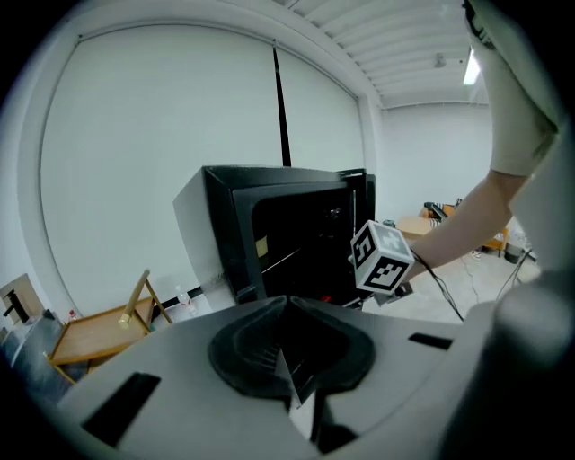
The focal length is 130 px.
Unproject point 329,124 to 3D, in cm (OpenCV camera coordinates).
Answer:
(50.1, -124.9, 132.3)

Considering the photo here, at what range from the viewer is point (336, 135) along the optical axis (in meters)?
1.436

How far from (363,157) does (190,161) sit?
8.097ft

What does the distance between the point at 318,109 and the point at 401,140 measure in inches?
92.17

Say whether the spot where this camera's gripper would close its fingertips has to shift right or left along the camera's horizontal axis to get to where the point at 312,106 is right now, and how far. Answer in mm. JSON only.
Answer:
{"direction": "right", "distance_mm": 260}

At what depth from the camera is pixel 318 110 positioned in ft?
3.897

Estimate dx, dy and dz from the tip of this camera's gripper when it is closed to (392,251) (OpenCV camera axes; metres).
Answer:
(0.129, -0.026, 0.039)

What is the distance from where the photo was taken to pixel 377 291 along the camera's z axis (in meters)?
0.166

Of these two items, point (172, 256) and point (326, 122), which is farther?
point (326, 122)

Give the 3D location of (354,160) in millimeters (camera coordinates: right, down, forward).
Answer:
(1021, -1055, 1792)

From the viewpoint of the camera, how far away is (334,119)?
1.377 m

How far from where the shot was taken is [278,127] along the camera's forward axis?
973mm

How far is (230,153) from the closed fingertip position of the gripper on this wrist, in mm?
956

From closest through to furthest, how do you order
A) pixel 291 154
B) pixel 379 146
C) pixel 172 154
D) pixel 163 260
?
pixel 172 154 < pixel 163 260 < pixel 291 154 < pixel 379 146

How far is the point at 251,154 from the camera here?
878mm

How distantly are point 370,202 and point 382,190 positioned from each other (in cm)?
256.8

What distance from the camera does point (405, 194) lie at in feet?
7.689

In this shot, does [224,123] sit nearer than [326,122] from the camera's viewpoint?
Yes

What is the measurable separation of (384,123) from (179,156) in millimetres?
3748

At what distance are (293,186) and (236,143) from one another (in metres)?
0.902

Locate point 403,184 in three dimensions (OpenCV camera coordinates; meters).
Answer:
(2.533, -0.986, 2.317)

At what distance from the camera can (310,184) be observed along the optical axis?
0.613 feet

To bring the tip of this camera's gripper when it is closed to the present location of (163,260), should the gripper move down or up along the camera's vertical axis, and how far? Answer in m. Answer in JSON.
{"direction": "down", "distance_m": 0.131}

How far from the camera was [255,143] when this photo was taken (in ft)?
2.893

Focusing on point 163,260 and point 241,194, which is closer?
point 241,194

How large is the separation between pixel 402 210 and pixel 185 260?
3.714 meters

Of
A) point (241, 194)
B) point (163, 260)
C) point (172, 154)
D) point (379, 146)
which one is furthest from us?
point (379, 146)
